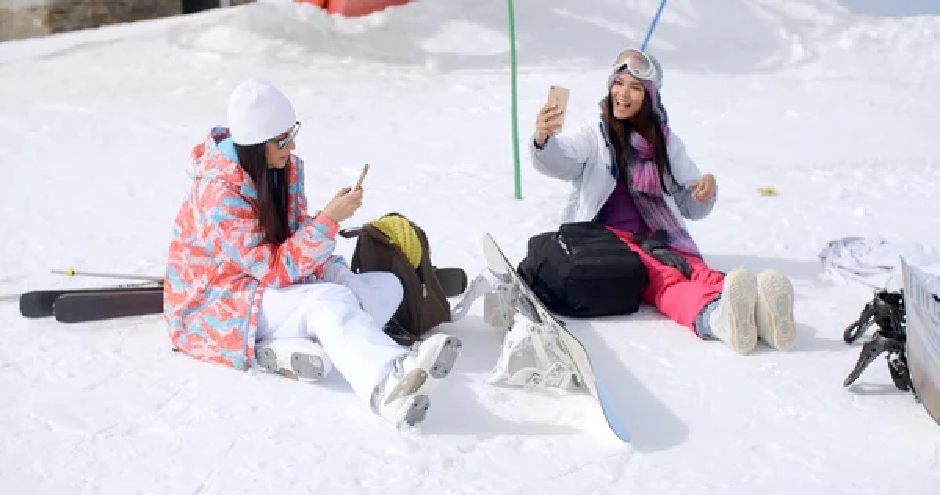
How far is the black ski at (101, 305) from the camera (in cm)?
380.5
